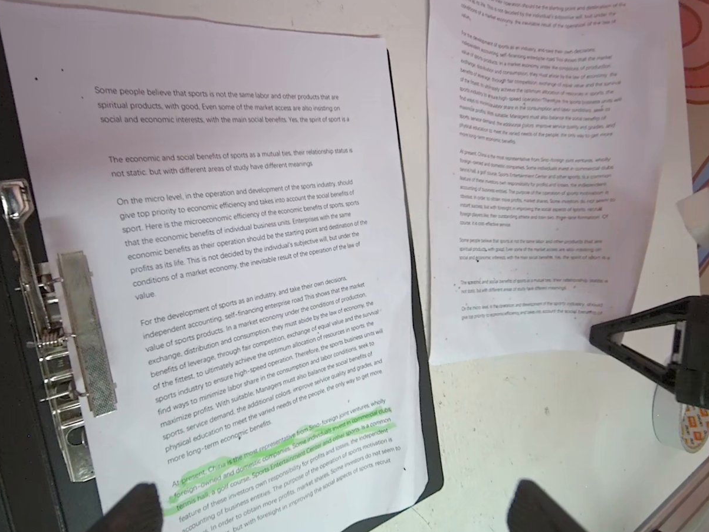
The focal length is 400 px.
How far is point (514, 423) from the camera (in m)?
0.343
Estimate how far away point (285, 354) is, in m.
0.243
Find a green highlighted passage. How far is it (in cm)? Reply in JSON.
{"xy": [224, 471], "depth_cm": 22.7}
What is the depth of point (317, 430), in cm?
25.4
